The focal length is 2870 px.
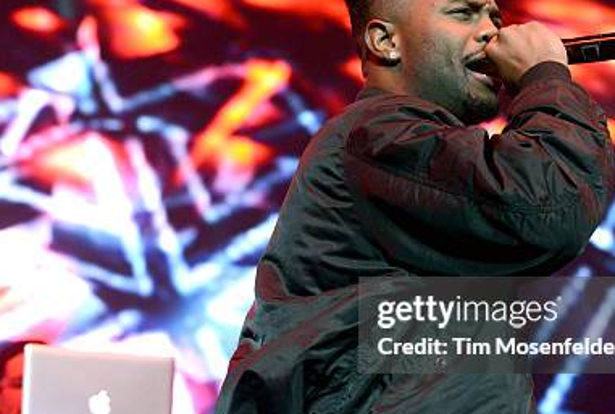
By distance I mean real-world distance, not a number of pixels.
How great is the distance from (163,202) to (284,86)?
50 cm

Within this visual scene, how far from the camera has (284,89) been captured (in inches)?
285

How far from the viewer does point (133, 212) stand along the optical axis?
6.93m

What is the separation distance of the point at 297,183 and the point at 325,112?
4.37 m

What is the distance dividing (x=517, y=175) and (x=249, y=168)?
4.51 meters

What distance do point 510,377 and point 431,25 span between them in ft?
2.28

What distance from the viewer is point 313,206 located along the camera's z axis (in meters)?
2.80

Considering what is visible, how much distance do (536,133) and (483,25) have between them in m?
0.55

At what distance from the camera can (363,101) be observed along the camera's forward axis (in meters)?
2.94

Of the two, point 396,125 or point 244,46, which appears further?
point 244,46

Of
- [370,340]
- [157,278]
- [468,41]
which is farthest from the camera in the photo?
[157,278]

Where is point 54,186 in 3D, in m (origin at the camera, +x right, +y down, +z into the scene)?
(-0.61, -0.05, 6.91)

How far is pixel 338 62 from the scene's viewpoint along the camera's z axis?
7.37 metres

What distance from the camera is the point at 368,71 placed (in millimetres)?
3224

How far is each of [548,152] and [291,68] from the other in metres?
4.71

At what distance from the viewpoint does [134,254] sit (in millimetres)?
6850

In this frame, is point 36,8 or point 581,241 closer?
point 581,241

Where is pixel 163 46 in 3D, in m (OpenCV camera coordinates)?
(-0.36, -0.40, 7.20)

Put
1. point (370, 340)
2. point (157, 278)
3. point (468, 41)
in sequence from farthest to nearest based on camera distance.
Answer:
1. point (157, 278)
2. point (468, 41)
3. point (370, 340)

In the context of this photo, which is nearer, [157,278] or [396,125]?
[396,125]

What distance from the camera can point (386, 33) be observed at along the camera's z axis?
325cm

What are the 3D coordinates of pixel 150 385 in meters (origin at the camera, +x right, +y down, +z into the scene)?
(-0.20, 0.23, 3.70)

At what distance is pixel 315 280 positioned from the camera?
2.73 meters
